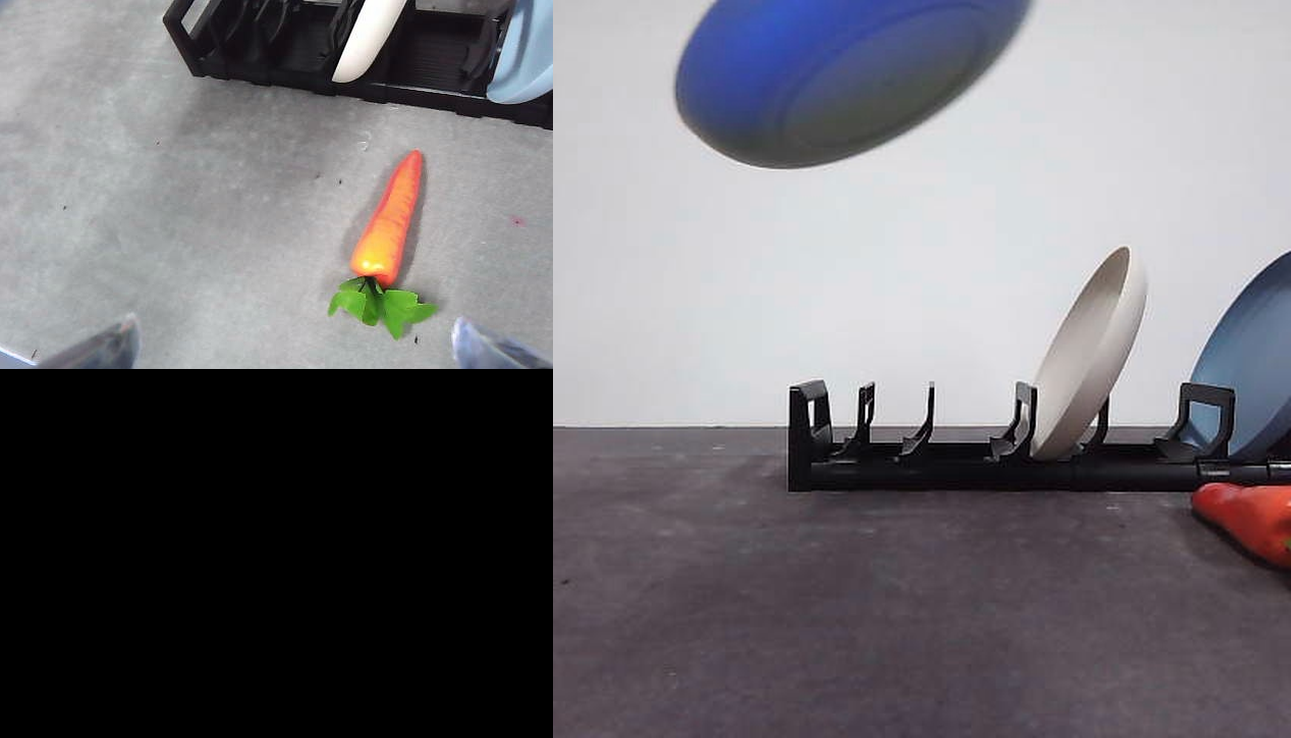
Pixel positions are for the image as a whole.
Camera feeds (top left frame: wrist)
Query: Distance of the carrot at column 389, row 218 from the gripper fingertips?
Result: 26 cm
